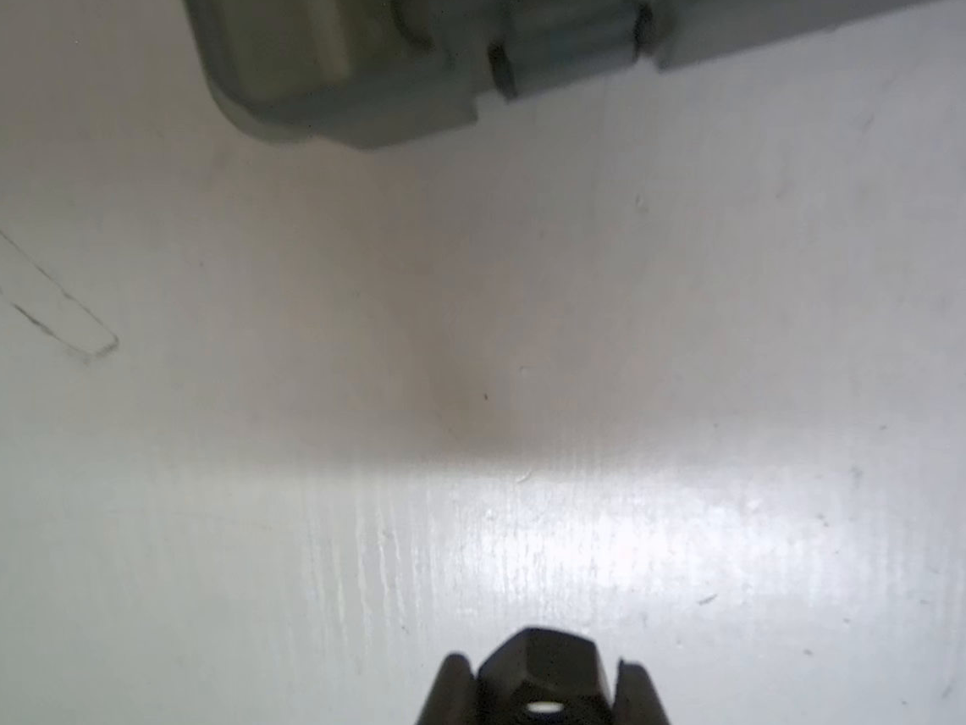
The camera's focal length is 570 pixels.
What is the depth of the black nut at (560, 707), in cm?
8.3
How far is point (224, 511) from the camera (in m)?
0.148
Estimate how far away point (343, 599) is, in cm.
15.3
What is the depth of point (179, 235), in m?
0.134
